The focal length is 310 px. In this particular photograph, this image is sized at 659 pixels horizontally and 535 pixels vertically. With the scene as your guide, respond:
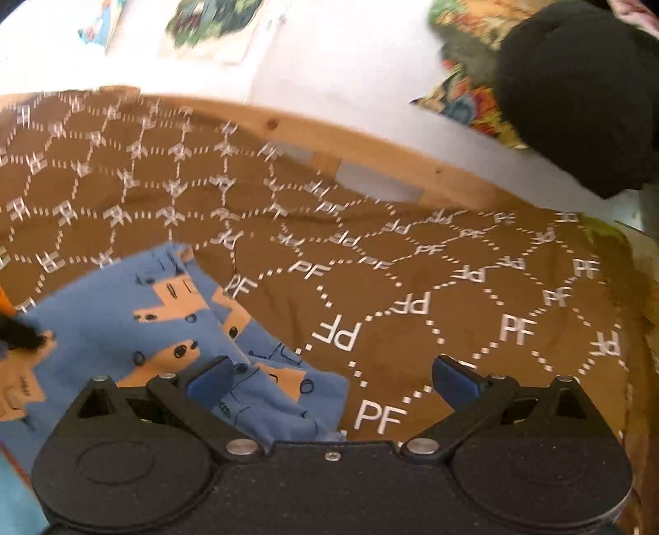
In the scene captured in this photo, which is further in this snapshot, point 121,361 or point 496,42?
point 496,42

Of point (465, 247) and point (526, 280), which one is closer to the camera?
point (526, 280)

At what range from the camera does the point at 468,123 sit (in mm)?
462

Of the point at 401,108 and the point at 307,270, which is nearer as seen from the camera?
the point at 307,270

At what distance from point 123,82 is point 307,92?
1.686 feet

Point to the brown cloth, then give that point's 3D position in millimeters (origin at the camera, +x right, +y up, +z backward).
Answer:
(453, 308), at (105, -22, -256)

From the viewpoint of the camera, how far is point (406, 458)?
53mm

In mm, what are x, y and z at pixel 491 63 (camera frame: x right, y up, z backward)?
(288, 404, -400)

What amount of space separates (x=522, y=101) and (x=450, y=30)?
0.30 metres

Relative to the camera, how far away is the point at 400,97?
46.9 cm

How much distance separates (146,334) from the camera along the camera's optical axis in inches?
6.37

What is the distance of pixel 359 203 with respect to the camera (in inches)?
16.85

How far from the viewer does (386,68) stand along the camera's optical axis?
17.82 inches

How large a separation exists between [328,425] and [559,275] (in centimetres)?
28.3

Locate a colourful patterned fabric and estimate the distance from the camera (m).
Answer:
[465,98], 0.447 m

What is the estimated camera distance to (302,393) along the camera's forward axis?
20.1 centimetres

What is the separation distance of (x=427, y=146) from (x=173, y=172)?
1.385ft

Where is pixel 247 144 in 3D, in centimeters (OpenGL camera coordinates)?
(-14.1, 23.0, -45.8)

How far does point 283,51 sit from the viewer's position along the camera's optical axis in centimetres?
46.5
